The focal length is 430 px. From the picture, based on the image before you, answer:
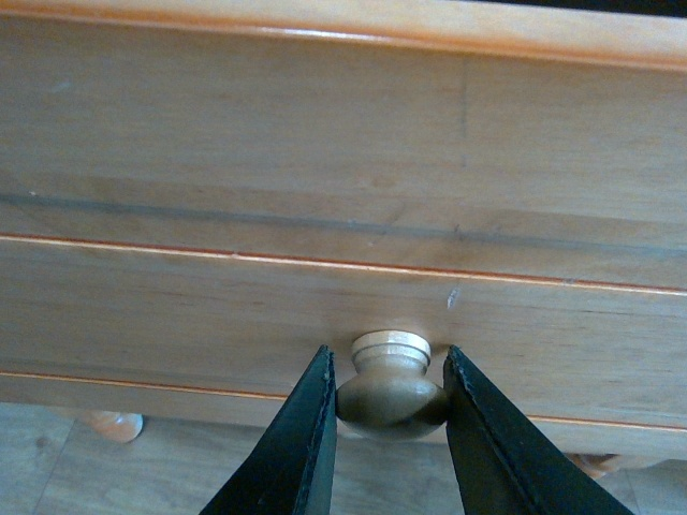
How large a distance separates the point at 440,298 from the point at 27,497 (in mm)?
452

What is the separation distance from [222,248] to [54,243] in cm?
3.0

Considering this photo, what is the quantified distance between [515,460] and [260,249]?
0.053 metres

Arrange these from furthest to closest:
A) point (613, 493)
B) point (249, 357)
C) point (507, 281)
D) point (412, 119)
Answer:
1. point (613, 493)
2. point (249, 357)
3. point (507, 281)
4. point (412, 119)

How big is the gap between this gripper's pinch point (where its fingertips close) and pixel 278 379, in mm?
34

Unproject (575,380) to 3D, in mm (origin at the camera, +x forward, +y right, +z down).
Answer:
(107, 59, 30)

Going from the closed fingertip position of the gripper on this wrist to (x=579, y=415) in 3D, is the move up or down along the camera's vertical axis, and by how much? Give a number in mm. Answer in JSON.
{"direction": "down", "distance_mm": 24}

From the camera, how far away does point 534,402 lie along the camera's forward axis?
122mm

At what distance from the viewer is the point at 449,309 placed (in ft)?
0.279

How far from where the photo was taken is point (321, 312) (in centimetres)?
8.9

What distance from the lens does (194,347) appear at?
0.350ft

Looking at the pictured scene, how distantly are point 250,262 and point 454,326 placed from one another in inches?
1.76

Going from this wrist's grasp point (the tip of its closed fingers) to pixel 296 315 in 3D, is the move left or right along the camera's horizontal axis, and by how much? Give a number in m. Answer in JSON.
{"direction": "left", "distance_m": 0.018}

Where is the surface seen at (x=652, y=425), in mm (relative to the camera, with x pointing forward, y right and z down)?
(134, 97, 52)

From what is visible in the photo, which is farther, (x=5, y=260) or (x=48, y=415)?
(x=48, y=415)

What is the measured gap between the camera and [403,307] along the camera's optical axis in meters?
0.086

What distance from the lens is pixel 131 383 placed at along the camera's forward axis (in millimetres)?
138

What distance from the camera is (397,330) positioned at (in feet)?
0.306

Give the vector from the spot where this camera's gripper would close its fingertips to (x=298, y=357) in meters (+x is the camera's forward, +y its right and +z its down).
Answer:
(0.005, -0.019, 0.001)

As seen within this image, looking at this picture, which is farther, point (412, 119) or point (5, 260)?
point (5, 260)

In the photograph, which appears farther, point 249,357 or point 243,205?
point 249,357

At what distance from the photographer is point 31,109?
0.059 metres

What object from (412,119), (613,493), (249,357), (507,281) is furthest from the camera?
(613,493)

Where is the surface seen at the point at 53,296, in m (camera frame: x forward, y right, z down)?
(0.090, -0.062, 0.007)

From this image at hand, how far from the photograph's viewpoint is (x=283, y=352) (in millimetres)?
104

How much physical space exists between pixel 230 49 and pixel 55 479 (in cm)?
46.0
